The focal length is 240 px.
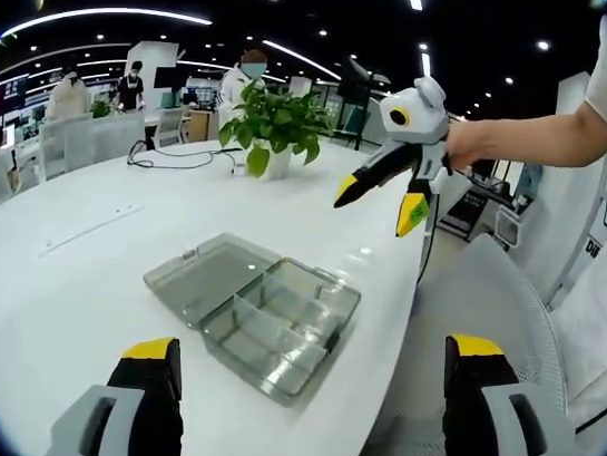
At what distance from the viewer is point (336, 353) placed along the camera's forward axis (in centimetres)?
24.1

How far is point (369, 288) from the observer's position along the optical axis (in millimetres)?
356

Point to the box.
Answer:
[272, 322]

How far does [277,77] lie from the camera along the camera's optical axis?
505.8cm

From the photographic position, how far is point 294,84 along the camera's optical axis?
4.895 metres

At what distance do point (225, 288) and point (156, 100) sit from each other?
3900 mm

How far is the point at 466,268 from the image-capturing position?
0.284 metres

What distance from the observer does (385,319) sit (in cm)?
29.9

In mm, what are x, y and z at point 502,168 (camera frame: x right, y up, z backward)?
(3737, 1169, -3132)

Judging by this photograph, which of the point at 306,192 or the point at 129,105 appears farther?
the point at 129,105

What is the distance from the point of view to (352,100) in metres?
1.775

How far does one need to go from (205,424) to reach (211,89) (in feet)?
18.442

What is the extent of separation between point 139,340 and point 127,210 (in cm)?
35.3

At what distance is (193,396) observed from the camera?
0.162 metres

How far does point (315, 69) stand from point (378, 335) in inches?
231.10

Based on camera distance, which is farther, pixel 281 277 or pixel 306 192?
pixel 306 192

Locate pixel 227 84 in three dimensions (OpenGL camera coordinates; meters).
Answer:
(-0.480, 0.907, -1.224)

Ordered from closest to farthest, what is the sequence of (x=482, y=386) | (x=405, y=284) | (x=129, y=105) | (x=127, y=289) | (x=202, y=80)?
1. (x=482, y=386)
2. (x=127, y=289)
3. (x=405, y=284)
4. (x=129, y=105)
5. (x=202, y=80)
